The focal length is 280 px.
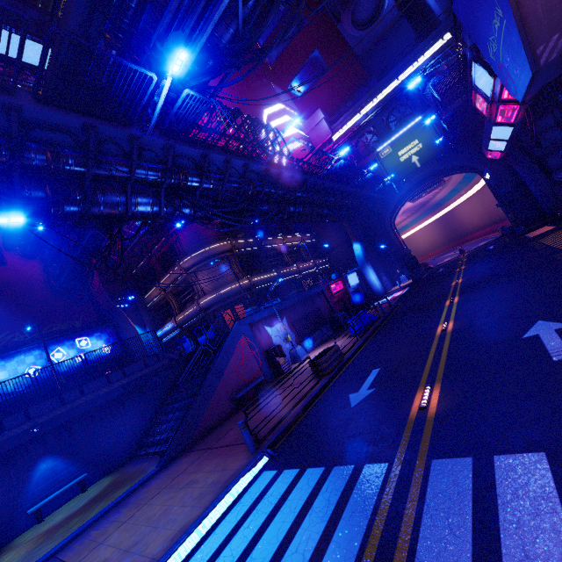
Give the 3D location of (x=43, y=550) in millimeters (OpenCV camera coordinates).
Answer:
(-8248, 9346, 9758)

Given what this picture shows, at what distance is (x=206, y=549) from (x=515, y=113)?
27762 millimetres

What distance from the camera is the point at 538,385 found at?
590 centimetres

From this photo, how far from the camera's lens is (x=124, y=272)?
111 ft

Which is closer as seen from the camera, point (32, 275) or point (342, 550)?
point (342, 550)

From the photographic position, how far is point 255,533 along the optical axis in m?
5.80

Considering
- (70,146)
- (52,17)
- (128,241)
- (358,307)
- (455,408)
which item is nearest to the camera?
(455,408)

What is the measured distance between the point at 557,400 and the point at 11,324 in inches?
1186

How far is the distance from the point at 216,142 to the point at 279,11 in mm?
61378

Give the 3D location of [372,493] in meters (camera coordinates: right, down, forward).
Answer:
(1.72, 4.00, 5.28)

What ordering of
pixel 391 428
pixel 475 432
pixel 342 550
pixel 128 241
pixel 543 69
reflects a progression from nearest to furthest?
pixel 342 550 < pixel 475 432 < pixel 391 428 < pixel 543 69 < pixel 128 241

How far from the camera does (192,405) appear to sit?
14.5 meters

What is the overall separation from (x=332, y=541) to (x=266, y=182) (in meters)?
16.8

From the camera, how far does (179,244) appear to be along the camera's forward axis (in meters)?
30.2

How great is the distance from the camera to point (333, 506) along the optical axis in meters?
5.47

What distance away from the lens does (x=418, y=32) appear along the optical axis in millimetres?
47688

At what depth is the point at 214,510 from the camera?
23.3 feet

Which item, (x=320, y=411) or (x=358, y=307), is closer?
(x=320, y=411)

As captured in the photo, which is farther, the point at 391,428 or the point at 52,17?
the point at 52,17

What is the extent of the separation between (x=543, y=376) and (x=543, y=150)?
35.8m

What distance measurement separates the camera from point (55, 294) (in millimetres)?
23516

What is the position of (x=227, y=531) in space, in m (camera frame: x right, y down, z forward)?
(-1.19, 5.62, 6.30)

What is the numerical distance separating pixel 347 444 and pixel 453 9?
2065 centimetres
